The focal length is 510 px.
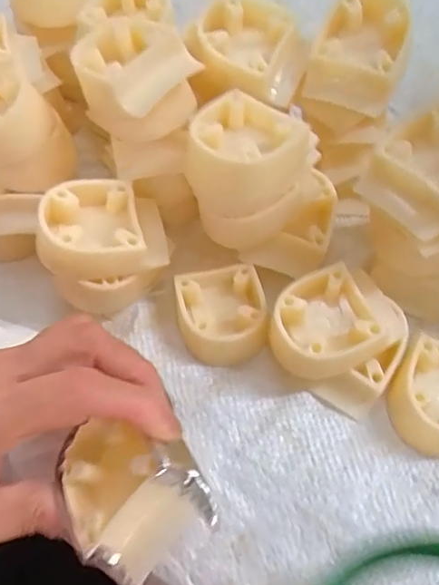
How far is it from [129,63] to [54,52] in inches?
4.47

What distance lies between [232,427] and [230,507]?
3.6cm

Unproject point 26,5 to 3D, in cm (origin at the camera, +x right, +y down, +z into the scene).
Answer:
(-11.9, -17.6, 30.9)

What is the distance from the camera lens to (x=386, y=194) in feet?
0.80

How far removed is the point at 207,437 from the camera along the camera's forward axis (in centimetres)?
25.2

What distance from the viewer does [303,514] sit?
0.780 ft

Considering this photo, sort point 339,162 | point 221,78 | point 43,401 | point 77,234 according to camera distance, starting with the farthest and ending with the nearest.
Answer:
1. point 339,162
2. point 221,78
3. point 77,234
4. point 43,401

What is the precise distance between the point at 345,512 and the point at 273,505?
3.3 cm

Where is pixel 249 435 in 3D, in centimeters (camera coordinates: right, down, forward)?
(1.5, 7.0, 25.2)

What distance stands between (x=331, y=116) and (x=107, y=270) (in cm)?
15.0

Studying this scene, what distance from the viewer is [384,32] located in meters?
0.26

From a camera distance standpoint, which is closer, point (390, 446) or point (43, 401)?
point (43, 401)

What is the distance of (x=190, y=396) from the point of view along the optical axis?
0.26m

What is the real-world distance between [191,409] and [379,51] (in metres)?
0.21

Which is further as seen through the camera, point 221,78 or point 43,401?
point 221,78

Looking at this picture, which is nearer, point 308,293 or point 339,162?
point 308,293

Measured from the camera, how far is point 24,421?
172 mm

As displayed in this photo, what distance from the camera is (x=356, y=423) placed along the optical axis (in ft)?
0.85

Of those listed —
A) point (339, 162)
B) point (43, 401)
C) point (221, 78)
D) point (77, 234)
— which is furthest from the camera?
point (339, 162)

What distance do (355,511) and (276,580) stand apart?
0.05 meters

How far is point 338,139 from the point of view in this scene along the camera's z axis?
0.974 ft

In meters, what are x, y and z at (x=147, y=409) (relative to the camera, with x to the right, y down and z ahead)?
(-0.026, 0.042, 0.184)

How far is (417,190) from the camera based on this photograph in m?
0.23
